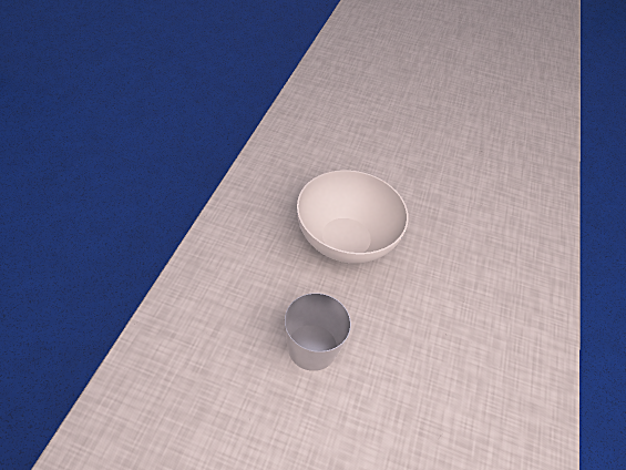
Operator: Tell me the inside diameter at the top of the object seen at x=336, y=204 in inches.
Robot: Roughly 5.8 in
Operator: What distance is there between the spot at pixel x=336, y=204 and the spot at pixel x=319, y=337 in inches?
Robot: Roughly 8.4 in
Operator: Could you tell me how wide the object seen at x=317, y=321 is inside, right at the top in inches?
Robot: Roughly 2.9 in
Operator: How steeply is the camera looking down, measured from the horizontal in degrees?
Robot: Roughly 50°
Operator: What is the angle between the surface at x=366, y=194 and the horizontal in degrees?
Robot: Roughly 58°
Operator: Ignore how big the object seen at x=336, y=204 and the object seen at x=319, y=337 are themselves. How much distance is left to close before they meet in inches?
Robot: Roughly 2.7 in
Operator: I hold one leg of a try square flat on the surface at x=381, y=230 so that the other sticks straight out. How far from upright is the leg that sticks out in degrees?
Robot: Roughly 41°
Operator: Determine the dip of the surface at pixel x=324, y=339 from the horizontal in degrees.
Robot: Roughly 0°
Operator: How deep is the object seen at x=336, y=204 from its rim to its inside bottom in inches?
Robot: Roughly 2.3 in
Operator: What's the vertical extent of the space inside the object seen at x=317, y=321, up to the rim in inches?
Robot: Roughly 2.4 in
